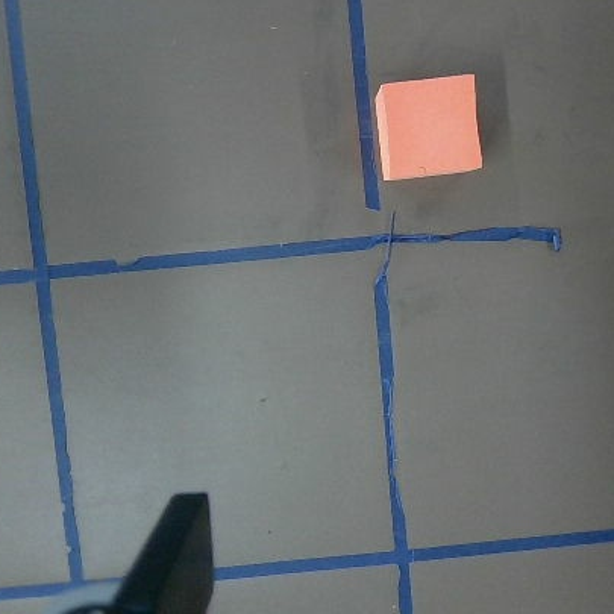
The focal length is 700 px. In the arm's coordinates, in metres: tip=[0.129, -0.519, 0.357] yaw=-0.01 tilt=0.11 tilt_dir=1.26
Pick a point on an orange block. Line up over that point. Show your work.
Orange block: pixel (428, 117)
Where the gripper would land: (374, 329)
Gap right in the picture ≈ 0.037 m
Gap up in the picture ≈ 0.143 m
Picture right, in the arm's axes = (cos(yaw), sin(yaw)) = (cos(-0.01), sin(-0.01)) = (1.000, -0.010)
Picture up, in the arm's axes = (-sin(yaw), cos(yaw)) = (0.010, 1.000)
Move = gap right × picture right + gap up × picture up = 0.037 × (1.000, -0.010) + 0.143 × (0.010, 1.000) = (0.038, 0.143) m
New position = tip + move = (0.129, -0.519) + (0.038, 0.143) = (0.167, -0.376) m
Length of the move = √(0.038² + 0.143²) = 0.148 m
Lined up before the move (within 0.02 m)? 0.148 ≥ 0.02, so no
